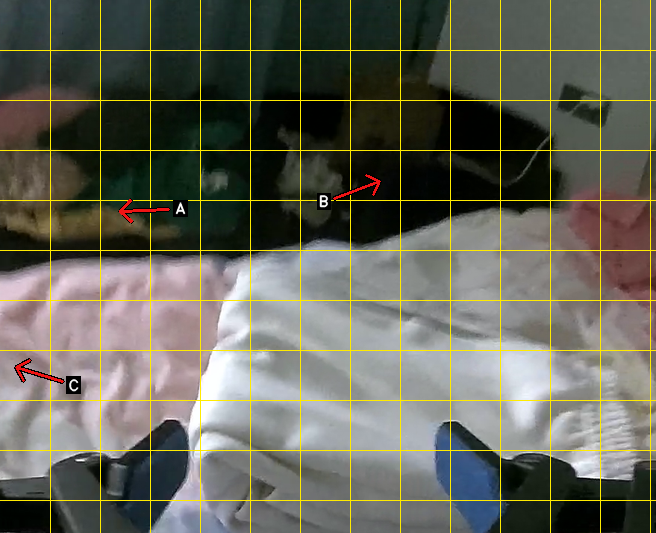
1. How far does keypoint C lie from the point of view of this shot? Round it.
About 0.4 metres
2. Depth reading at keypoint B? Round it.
About 1.3 metres
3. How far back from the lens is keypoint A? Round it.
About 1.1 metres
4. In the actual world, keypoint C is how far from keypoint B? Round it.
About 1.0 metres
